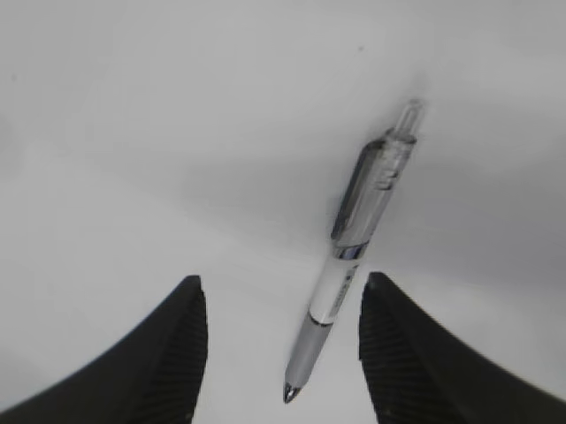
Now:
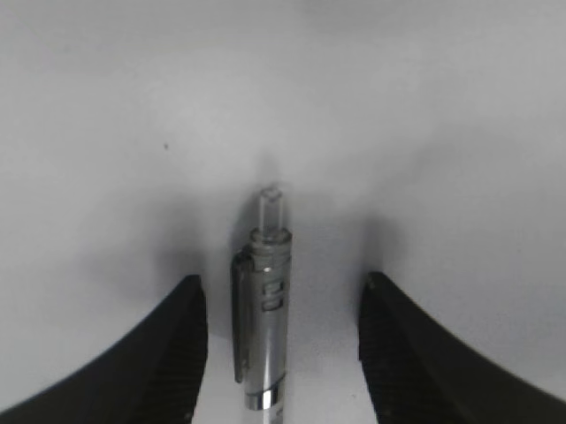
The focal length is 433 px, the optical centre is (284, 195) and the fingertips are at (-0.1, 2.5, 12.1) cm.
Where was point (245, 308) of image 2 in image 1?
[361, 182]
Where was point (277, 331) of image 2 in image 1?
[378, 206]
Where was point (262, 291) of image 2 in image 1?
[379, 174]
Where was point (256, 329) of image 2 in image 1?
[364, 200]
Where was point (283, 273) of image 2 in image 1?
[399, 165]
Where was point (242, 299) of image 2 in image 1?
[362, 174]
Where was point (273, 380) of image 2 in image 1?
[361, 241]
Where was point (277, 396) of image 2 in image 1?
[358, 254]
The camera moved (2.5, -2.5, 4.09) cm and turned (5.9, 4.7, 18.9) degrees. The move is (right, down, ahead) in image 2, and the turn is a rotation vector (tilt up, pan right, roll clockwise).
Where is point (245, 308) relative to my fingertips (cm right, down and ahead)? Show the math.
Match in image 1: (361, 182)
Lens distortion: small
With the camera's turn undone = (361, 182) rotated by (-5.9, -4.7, -18.9) degrees = (324, 208)
Parallax in y = 208 - 308 = -100 px
Pixels from centre = 208 - 195 = 13 px
Depth = (focal length × move down - pixels from centre × move ahead) / parallax = (433 × (-2.5) - 13 × 4.09) / (-100) = (-1082.5 - 53.17) / (-100) = -1135.67 / (-100) = 11.4 cm
Right of the camera = (x - centre x) × depth / focal length = (245 - 284) × 11.4 / 433 = -1.0 cm
Down from the camera = (y - centre y) × depth / focal length = (308 - 195) × 11.4 / 433 = 3.0 cm
Offset = (right, down, depth) - fingertips = (-1.0, 3.0, 11.4) - (-0.1, 2.5, 12.1) = (-0.9, 0.5, -0.7) cm
Between the fingers? yes
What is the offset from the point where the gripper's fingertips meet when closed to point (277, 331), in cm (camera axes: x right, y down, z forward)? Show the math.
Match in image 1: (378, 206)
Lens distortion: small
With the camera's turn undone = (378, 206) rotated by (-5.9, -4.7, -18.9) degrees = (348, 225)
Parallax in y = 225 - 331 = -106 px
Pixels from centre = 225 - 195 = 30 px
Depth = (focal length × move down - pixels from centre × move ahead) / parallax = (433 × (-2.5) - 30 × 4.09) / (-106) = (-1082.5 - 122.7) / (-106) = -1205.2 / (-106) = 11.4 cm
Right of the camera = (x - centre x) × depth / focal length = (277 - 284) × 11.4 / 433 = -0.2 cm
Down from the camera = (y - centre y) × depth / focal length = (331 - 195) × 11.4 / 433 = 3.6 cm
Offset = (right, down, depth) - fingertips = (-0.2, 3.6, 11.4) - (-0.1, 2.5, 12.1) = (-0.1, 1.1, -0.7) cm
Between the fingers? yes
